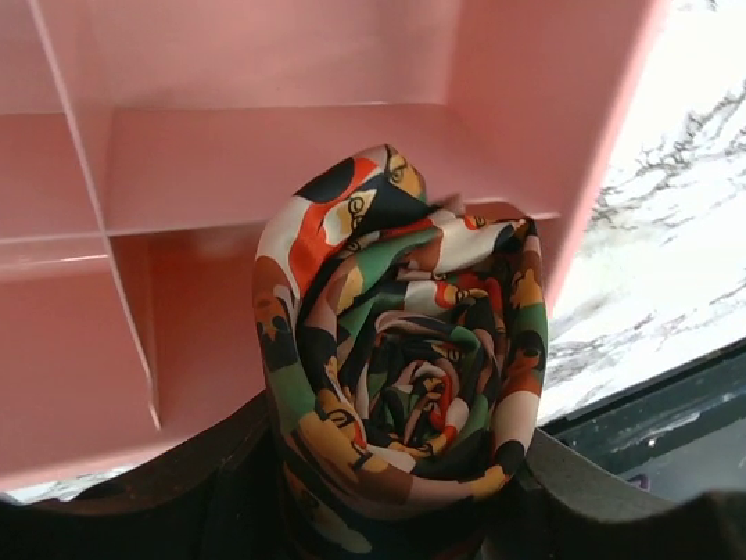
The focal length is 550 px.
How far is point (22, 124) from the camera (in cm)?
15.4
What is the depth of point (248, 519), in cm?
8.7
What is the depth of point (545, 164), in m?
0.151
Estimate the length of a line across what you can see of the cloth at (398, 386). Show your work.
Actual size ≈ 4.8 cm
Edges: (272, 399), (542, 373)
Size in pixels = √((542 − 272)² + (399 − 373)²) = 271 px
